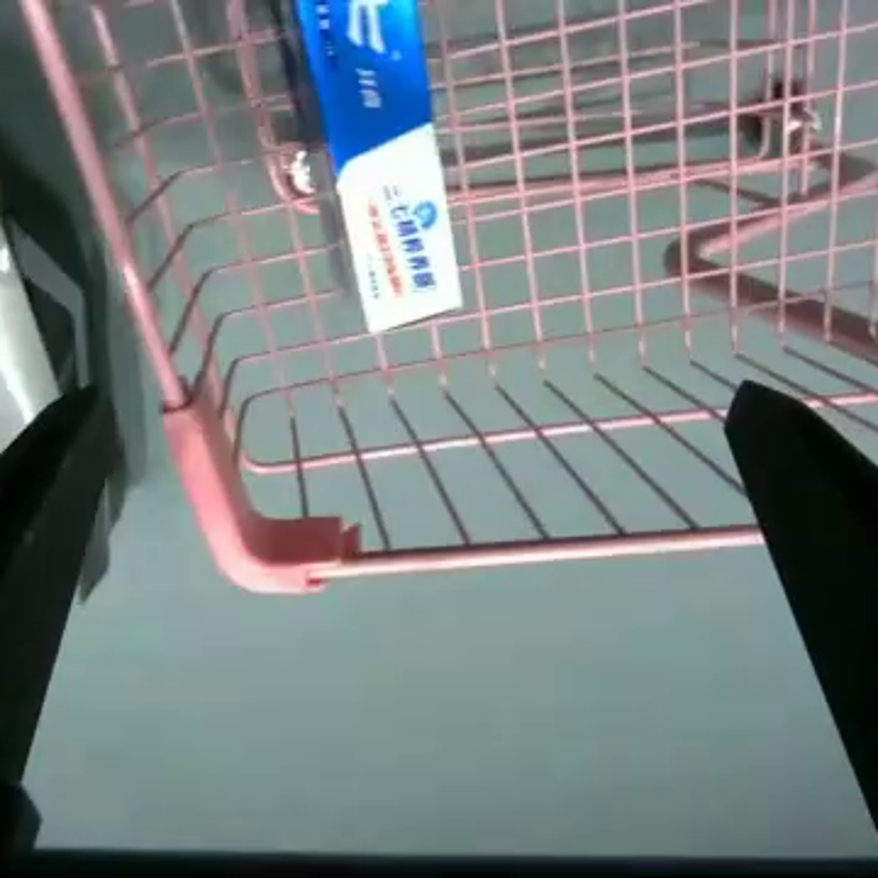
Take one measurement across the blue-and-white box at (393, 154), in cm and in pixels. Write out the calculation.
True span: about 3.9 cm
Edge pixels: (329, 168), (437, 146)
Apparent span = sqrt((437 - 329)^2 + (168 - 146)^2) = 110 px
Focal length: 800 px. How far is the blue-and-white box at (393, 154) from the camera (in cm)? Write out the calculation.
Depth = focal length * true span / apparent span = 800 * 3.9 / 110 = 28.4 cm
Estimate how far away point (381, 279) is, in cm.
30.2
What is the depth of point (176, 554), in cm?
113.0
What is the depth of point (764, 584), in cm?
122.5
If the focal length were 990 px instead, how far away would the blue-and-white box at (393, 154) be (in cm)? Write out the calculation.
Depth = focal length * true span / apparent span = 990 * 3.9 / 110 = 35.1 cm
